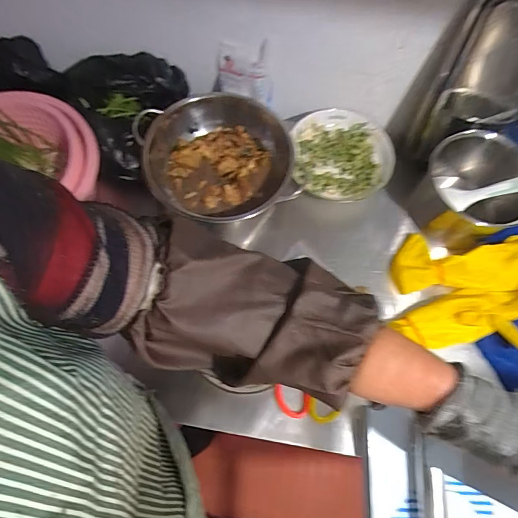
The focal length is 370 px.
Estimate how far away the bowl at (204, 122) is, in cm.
67.3
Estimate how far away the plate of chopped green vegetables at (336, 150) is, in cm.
70.3
